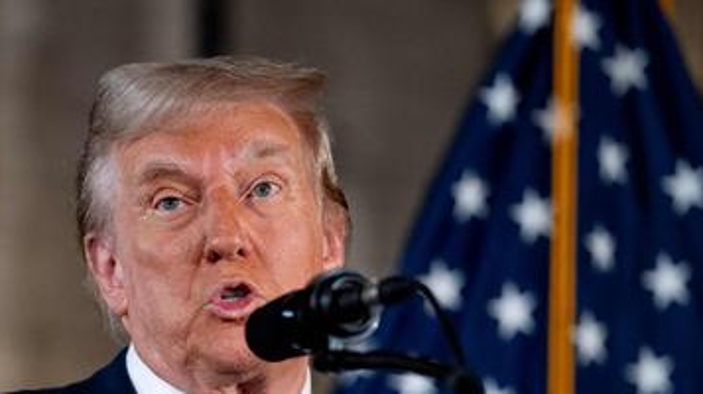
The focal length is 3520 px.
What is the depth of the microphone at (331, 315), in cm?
373.4
